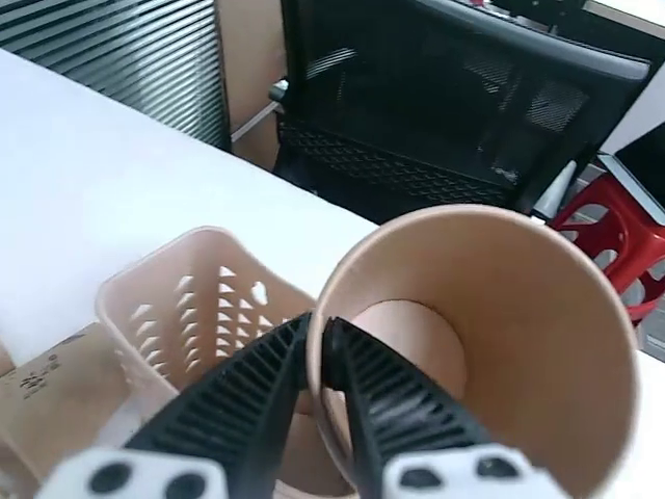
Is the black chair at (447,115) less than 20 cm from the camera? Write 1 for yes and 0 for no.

0

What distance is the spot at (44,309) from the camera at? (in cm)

approximately 35.8 cm

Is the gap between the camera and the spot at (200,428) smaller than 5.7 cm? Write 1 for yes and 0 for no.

0

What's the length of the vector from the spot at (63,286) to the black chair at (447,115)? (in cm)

approximately 47.7 cm

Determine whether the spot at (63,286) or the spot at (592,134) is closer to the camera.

the spot at (63,286)

